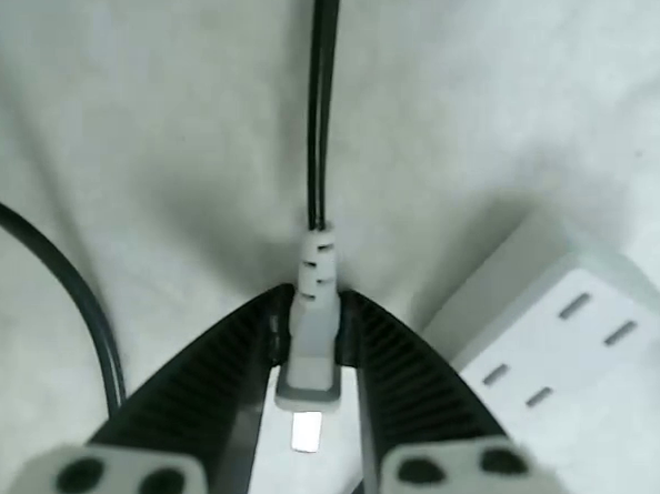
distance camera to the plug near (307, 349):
12 cm
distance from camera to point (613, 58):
10 cm
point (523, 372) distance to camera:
11 cm
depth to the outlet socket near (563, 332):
11 cm
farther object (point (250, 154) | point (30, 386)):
Point (30, 386)
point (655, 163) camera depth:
11 cm
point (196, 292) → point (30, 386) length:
6 cm
